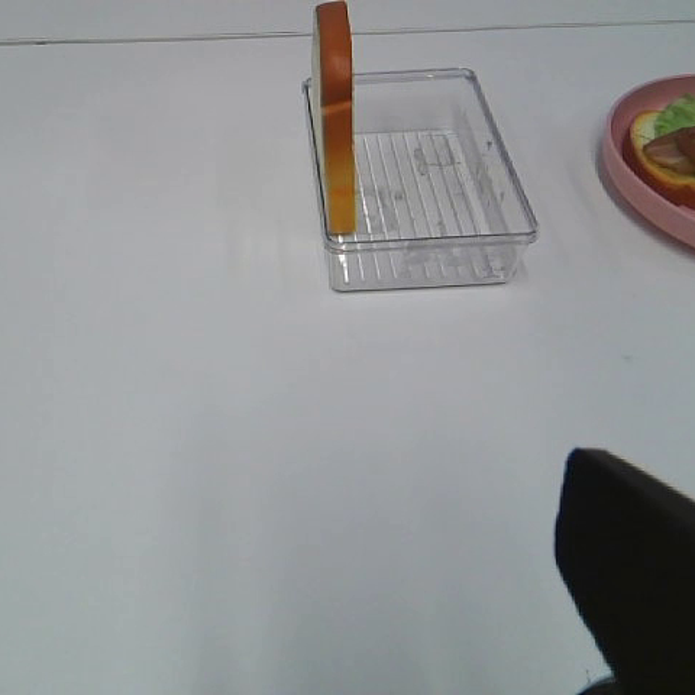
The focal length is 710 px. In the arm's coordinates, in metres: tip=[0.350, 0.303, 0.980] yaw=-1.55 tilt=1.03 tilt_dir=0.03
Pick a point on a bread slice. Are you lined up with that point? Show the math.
Bread slice: pixel (333, 76)
Spot straight below the gripper: below the picture
Gap right in the picture ≈ 0.039 m
Gap up in the picture ≈ 0.334 m
Picture right, in the arm's axes = (cos(yaw), sin(yaw)) = (cos(-1.55), sin(-1.55)) = (0.021, -1.000)
Picture up, in the arm's axes = (-sin(yaw), cos(yaw)) = (1.000, 0.021)
Move = gap right × picture right + gap up × picture up = 0.039 × (0.021, -1.000) + 0.334 × (1.000, 0.021) = (0.335, -0.032) m
New position = tip + move = (0.350, 0.303) + (0.335, -0.032) = (0.685, 0.271) m
Length of the move = √(0.335² + (-0.032)²) = 0.337 m
Lined up (within 0.02 m)? 0.337 ≥ 0.02, so no
